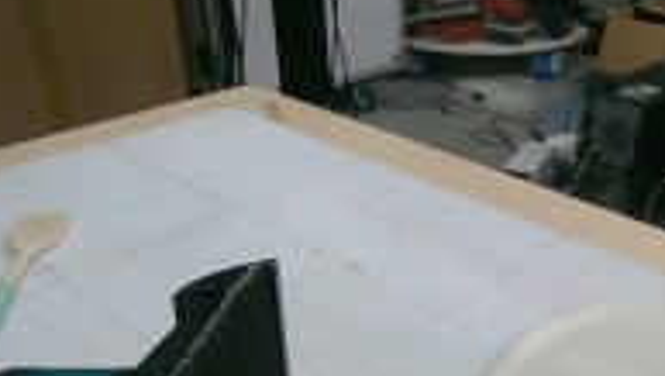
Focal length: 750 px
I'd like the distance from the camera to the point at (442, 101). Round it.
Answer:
It's roughly 277 centimeters from the lens.
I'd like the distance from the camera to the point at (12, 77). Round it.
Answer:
It's roughly 197 centimeters from the lens.
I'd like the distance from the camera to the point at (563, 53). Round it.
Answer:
It's roughly 311 centimeters from the lens.
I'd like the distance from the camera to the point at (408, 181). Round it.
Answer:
It's roughly 60 centimeters from the lens.
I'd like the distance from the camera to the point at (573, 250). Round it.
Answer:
It's roughly 48 centimeters from the lens.
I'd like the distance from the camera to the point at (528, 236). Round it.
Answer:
It's roughly 51 centimeters from the lens.
